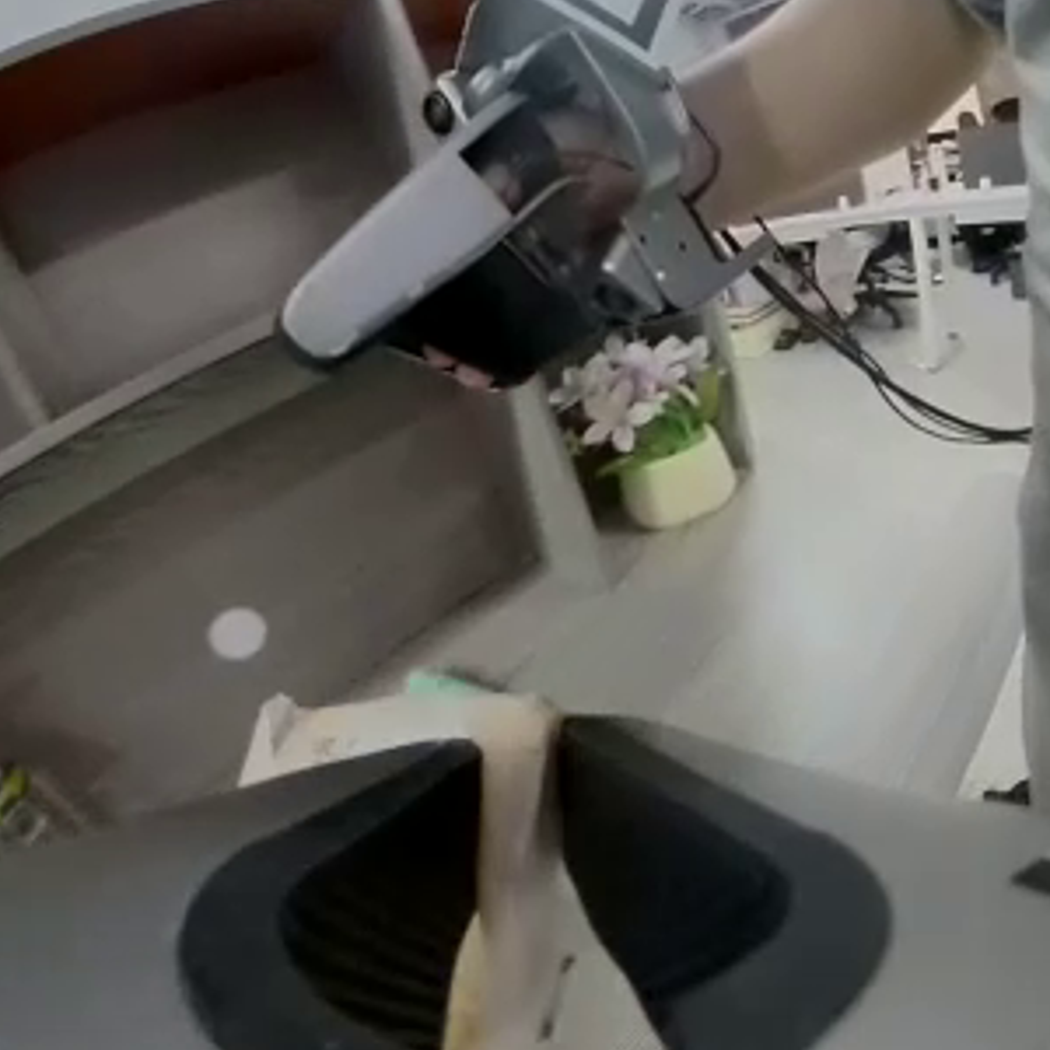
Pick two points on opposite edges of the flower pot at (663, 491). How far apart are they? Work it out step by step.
Physical size: about 12.5 cm
Edges: (627, 510), (731, 461)
Size in pixels = sqrt((731 - 627)^2 + (510 - 461)^2) = 115 px
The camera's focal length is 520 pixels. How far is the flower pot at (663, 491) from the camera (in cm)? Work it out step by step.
Distance = focal length * physical size / size in pixels = 520 * 12.5 / 115 = 56.5 cm
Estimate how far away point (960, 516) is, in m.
0.37
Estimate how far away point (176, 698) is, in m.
0.41
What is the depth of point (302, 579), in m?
0.46
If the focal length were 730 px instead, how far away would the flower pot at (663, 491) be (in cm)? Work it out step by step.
Distance = focal length * physical size / size in pixels = 730 * 12.5 / 115 = 79.3 cm
